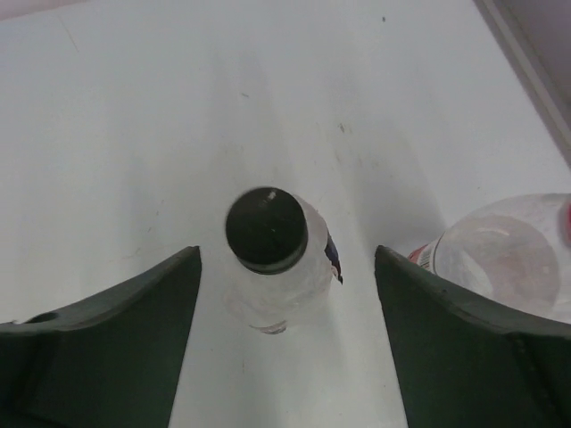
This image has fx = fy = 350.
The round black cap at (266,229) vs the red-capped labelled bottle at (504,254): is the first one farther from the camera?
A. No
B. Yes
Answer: A
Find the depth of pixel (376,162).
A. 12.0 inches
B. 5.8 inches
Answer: A
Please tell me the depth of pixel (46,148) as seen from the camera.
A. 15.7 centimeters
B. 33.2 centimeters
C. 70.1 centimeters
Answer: B
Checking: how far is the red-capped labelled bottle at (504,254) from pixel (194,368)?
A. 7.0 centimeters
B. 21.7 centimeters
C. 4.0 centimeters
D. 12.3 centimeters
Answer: B
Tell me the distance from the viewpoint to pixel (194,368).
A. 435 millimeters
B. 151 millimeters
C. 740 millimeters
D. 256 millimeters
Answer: D
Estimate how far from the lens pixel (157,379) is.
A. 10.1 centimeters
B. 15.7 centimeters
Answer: A
